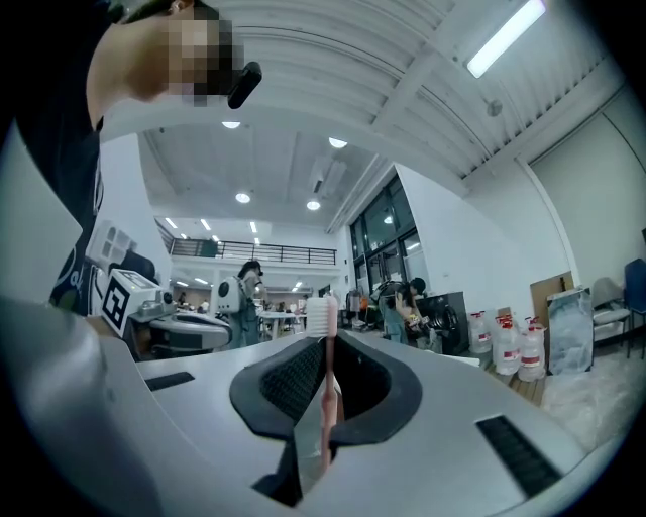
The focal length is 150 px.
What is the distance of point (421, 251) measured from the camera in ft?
10.914

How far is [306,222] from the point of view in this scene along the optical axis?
288.10 inches

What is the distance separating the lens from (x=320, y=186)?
207.32 inches

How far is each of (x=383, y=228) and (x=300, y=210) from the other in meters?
3.937

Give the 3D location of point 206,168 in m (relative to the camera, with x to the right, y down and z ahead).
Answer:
(-4.506, -3.257, 4.192)

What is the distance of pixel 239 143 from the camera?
3.700 metres

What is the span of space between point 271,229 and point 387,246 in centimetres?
534.8

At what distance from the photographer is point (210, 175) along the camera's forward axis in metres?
4.508

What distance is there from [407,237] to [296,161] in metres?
4.289

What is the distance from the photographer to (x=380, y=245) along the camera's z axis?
184.44 inches

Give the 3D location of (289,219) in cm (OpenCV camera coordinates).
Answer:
(-189.2, -175.8, 690.7)

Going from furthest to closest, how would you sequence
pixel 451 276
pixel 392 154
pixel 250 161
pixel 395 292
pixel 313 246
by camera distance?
1. pixel 313 246
2. pixel 250 161
3. pixel 451 276
4. pixel 395 292
5. pixel 392 154

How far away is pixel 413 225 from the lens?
11.367 feet

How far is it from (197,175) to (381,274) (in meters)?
7.671

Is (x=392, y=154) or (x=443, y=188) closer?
(x=392, y=154)

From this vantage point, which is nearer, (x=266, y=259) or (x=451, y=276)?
(x=451, y=276)

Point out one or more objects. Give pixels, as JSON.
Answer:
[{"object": "slim pink toothbrush", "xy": [328, 389]}]

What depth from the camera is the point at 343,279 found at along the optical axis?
651.6 centimetres
